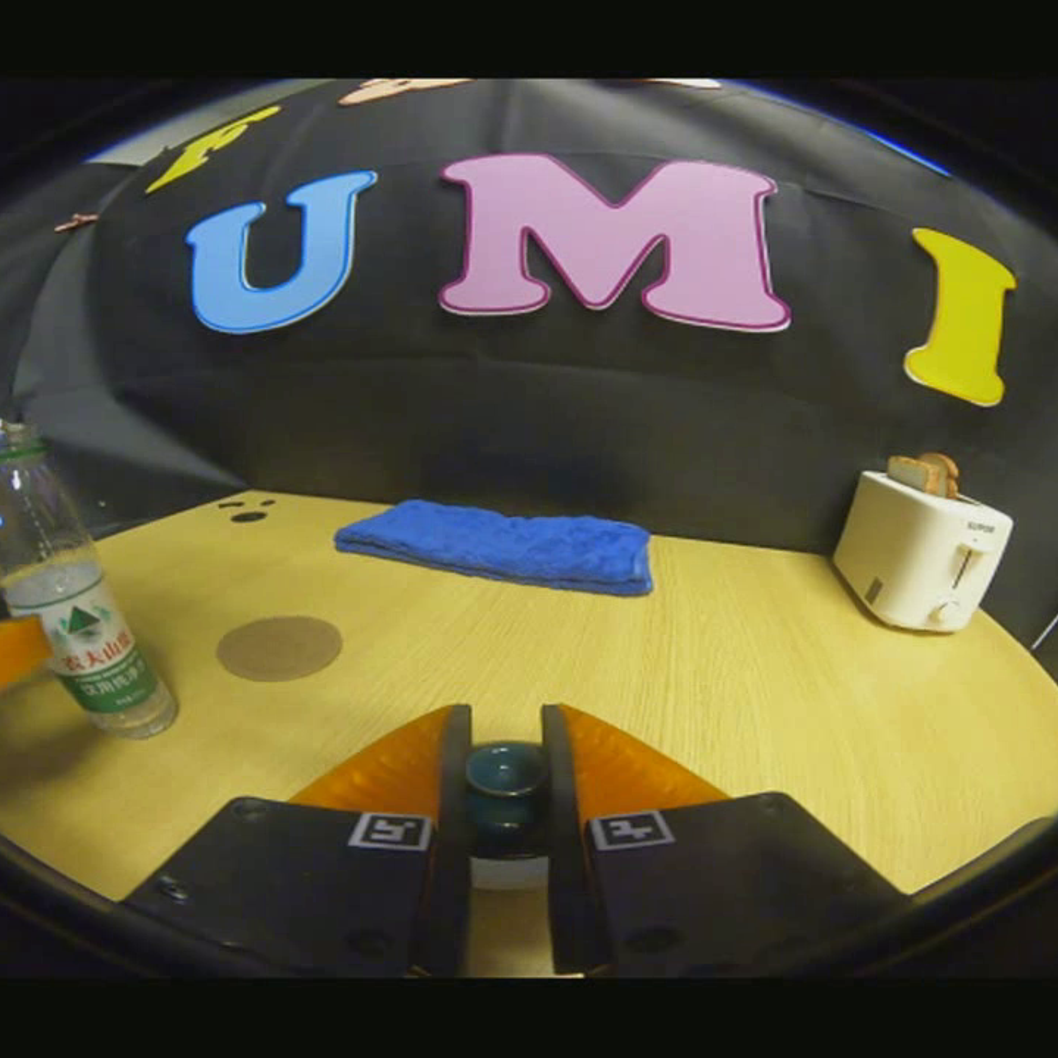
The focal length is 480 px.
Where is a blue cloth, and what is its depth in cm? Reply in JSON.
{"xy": [556, 553], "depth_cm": 49.7}
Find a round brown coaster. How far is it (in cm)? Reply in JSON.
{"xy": [275, 648], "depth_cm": 33.4}
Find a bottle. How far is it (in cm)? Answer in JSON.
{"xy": [125, 688], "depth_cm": 20.1}
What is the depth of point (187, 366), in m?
0.58
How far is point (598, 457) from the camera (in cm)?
56.3
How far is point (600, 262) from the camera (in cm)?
39.9
